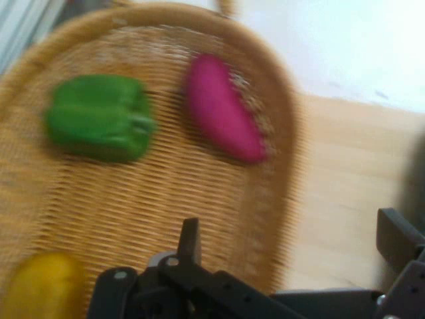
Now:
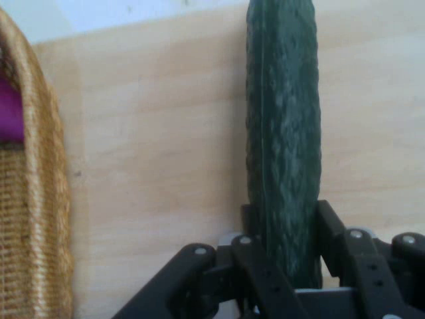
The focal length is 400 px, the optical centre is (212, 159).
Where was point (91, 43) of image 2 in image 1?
[308, 100]
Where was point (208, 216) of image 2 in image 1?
[371, 266]
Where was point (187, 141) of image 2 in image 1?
[368, 202]
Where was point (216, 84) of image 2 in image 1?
[402, 166]
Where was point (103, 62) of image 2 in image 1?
[314, 118]
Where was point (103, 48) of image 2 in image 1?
[317, 108]
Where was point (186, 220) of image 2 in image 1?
[353, 262]
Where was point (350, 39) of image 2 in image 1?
out of view
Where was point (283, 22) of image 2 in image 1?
out of view
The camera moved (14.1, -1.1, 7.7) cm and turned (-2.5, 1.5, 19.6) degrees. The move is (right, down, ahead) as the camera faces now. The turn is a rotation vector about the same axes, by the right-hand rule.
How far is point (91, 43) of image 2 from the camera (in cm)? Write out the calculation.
Same point in image 1: (308, 100)
Lens distortion: small
With the camera's turn undone = (308, 100) rotated by (2.5, -1.5, -19.6) degrees = (270, 55)
Parallax in x = 270 - 91 = 179 px
Pixels from centre = 270 - 212 = 58 px
Depth = (focal length * move right - pixels from centre * move ahead) / parallax = (400 * 14.1 - 58 * 7.7) / 179 = (5640 - 446.6) / 179 = 5193.4 / 179 = 29.0 cm
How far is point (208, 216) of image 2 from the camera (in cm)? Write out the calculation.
Same point in image 1: (371, 266)
Lens distortion: small
With the camera's turn undone = (371, 266) rotated by (2.5, -1.5, -19.6) degrees = (381, 190)
Parallax in x = 381 - 208 = 173 px
Pixels from centre = 381 - 212 = 169 px
Depth = (focal length * move right - pixels from centre * move ahead) / parallax = (400 * 14.1 - 169 * 7.7) / 173 = (5640 - 1301.3) / 173 = 4338.7 / 173 = 25.1 cm
